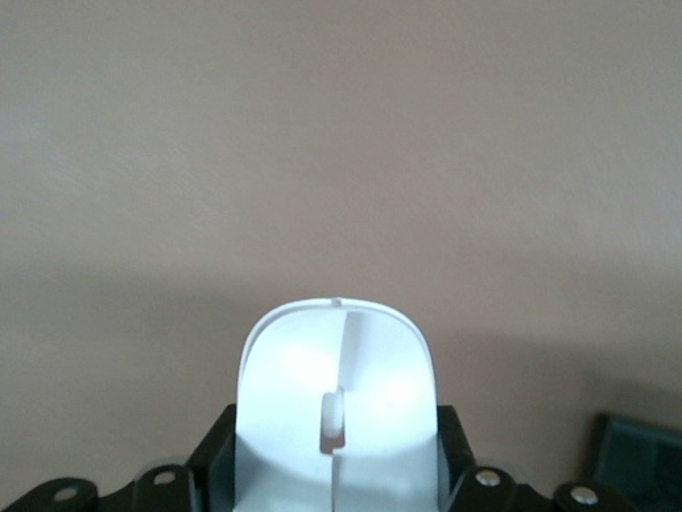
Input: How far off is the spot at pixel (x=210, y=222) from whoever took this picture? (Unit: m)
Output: Around 0.282 metres
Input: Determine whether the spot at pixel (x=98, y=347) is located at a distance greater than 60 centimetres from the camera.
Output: No
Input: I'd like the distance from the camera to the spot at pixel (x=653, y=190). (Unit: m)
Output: Around 0.249 metres
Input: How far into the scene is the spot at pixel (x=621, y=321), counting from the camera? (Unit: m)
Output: Around 0.251 metres
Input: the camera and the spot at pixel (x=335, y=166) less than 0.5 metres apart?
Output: Yes
